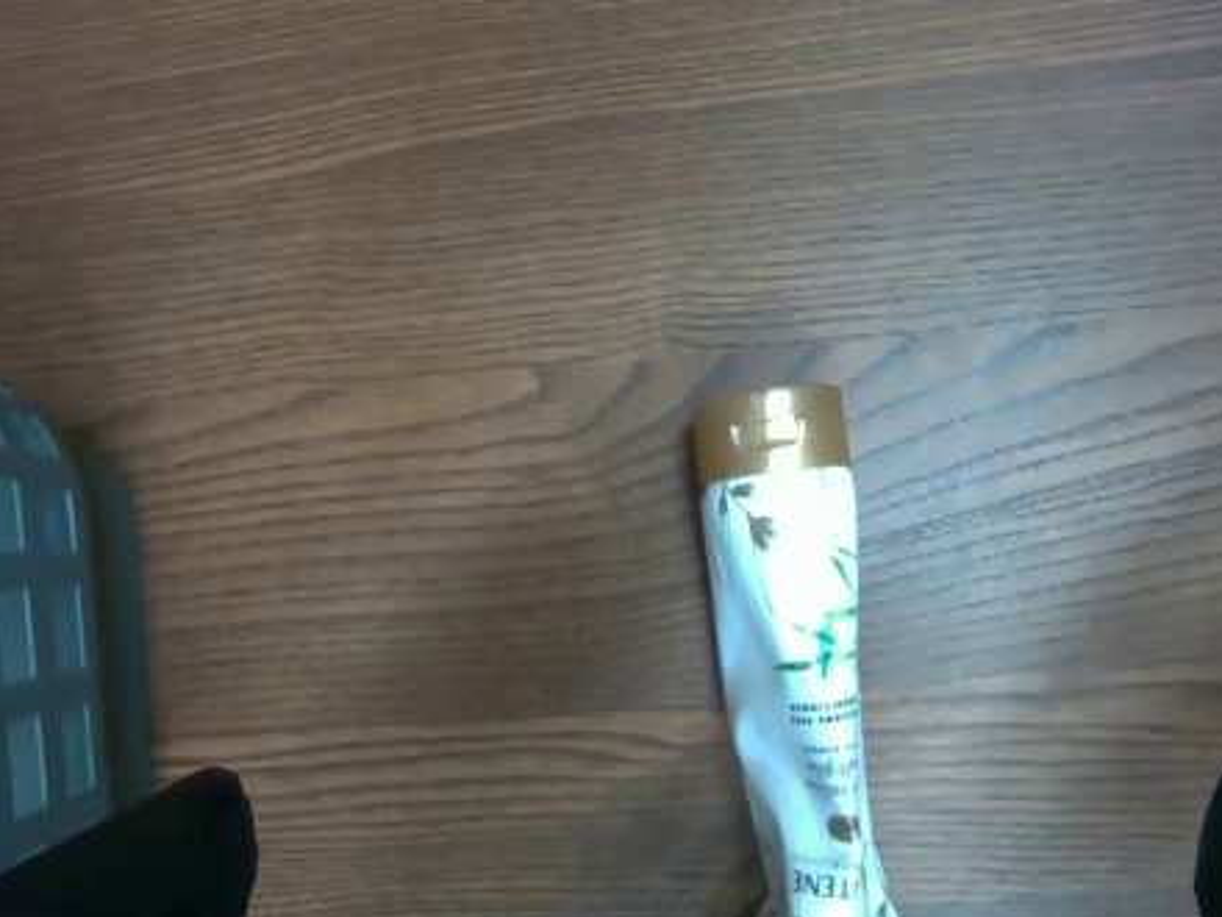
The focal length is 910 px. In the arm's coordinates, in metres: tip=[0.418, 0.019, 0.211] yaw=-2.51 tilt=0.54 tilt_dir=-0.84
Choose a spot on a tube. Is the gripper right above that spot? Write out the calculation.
Tube: pixel (795, 693)
Spot straight below the gripper: (743, 664)
Error right in the picture ≈ 0.015 m
Error up in the picture ≈ -0.007 m
Picture right, in the arm's axes = (cos(yaw), sin(yaw)) = (cos(-2.51), sin(-2.51)) = (-0.807, -0.590)
Picture up, in the arm's axes = (-sin(yaw), cos(yaw)) = (0.590, -0.807)
Move = error right · picture right + error up · picture up = 0.015 · (-0.807, -0.590) + (-0.007) · (0.590, -0.807) = (-0.016, -0.003) m
Target = tip + move = (0.418, 0.019) + (-0.016, -0.003) = (0.402, 0.016) m
Length of the move = √((-0.016)² + (-0.003)²) = 0.016 m
Lined up (within 0.02 m)? 0.016 < 0.02, so yes
